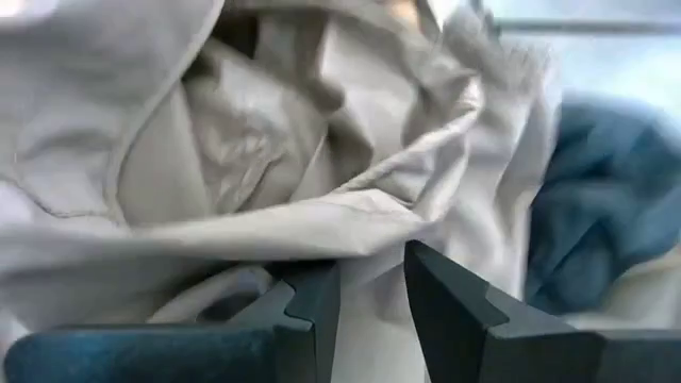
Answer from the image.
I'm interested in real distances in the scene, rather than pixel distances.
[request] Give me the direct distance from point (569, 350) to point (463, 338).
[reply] 2.8 centimeters
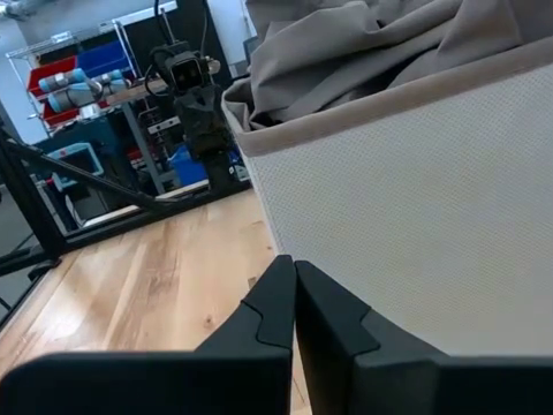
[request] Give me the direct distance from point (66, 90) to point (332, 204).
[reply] 274.4 centimeters
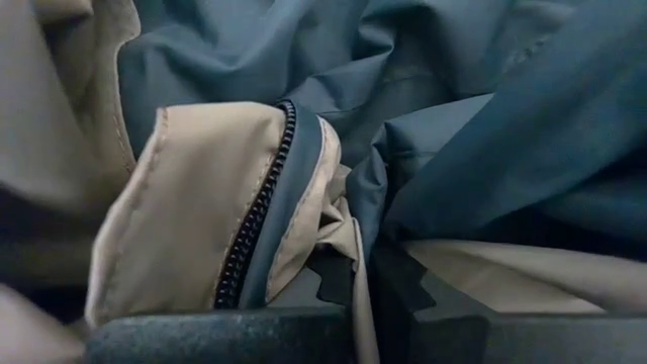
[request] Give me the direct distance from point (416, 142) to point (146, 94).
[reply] 8.7 centimeters
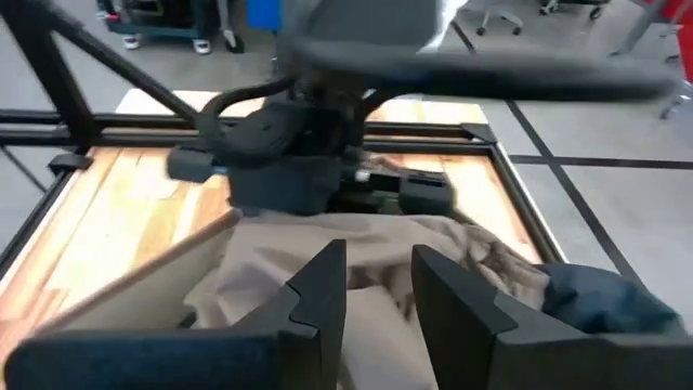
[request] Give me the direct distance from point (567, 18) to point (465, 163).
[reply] 380.4 centimeters
